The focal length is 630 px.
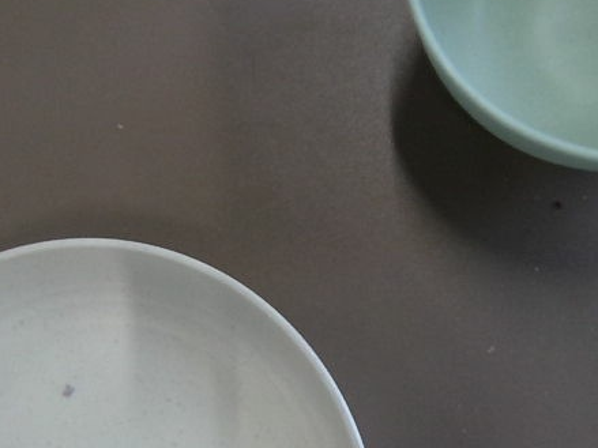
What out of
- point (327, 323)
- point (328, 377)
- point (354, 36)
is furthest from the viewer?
point (354, 36)

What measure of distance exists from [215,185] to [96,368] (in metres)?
0.081

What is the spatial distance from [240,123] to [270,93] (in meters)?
0.017

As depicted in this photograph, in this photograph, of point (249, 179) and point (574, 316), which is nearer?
point (574, 316)

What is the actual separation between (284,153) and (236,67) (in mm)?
40

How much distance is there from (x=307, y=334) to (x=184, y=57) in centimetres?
12.0

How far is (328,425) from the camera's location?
0.673 ft

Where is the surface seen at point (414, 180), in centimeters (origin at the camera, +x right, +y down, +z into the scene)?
(4.3, -1.6, 23.4)

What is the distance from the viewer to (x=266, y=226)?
0.785ft

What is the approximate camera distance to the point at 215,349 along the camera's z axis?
0.227 m

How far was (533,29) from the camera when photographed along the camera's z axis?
0.229 meters

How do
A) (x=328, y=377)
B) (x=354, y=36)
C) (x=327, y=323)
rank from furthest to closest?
(x=354, y=36) → (x=327, y=323) → (x=328, y=377)

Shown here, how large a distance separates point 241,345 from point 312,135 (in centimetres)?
8.4

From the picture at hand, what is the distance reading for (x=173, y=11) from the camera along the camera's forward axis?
262mm

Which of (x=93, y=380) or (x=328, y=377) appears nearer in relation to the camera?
(x=328, y=377)

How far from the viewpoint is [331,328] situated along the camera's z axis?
22.8 centimetres

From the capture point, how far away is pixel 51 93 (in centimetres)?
26.3

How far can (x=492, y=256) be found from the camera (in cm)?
22.4

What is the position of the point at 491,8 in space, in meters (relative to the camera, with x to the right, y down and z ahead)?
(0.069, -0.077, 0.228)

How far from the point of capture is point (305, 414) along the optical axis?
0.214 metres

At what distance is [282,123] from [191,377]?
10.2 centimetres

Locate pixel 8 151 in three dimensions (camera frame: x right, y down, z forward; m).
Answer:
(-0.115, -0.028, 0.261)

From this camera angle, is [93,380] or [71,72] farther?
[71,72]
